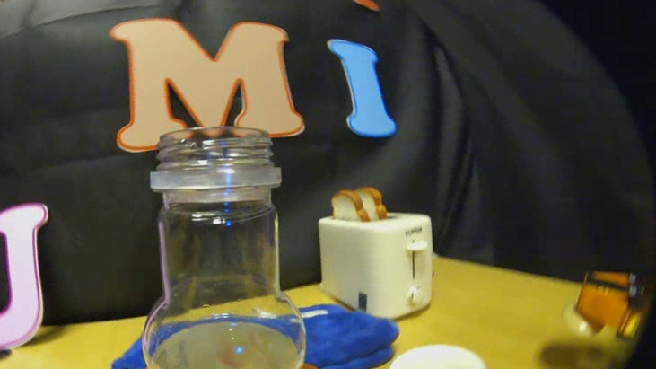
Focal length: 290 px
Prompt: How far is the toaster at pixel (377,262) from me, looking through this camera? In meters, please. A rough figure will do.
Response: 0.37

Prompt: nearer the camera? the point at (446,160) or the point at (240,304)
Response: point at (240,304)

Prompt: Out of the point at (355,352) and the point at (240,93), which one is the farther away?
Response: point at (240,93)

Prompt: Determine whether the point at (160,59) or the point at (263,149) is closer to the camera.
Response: point at (263,149)

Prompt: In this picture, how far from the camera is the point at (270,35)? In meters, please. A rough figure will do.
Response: 0.55

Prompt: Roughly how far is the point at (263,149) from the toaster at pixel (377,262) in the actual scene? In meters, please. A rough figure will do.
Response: 0.32

